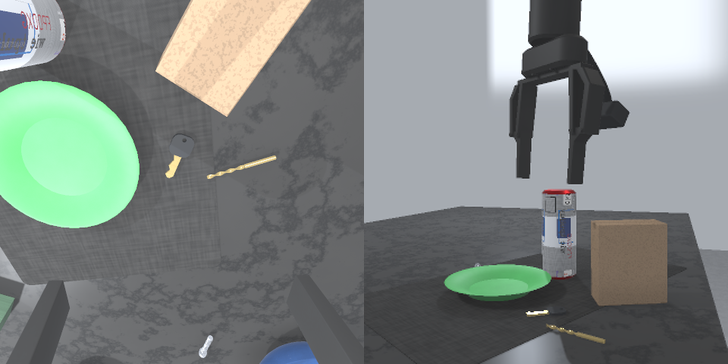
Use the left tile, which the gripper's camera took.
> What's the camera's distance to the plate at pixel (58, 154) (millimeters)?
approx. 230 millimeters
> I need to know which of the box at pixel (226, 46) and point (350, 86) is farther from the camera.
point (350, 86)
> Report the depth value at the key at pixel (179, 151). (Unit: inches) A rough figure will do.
approx. 9 inches
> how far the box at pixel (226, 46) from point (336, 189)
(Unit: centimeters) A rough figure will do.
approx. 22 centimeters
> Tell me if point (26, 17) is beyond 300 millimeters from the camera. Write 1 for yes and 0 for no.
0
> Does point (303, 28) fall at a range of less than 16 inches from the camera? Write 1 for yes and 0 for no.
1
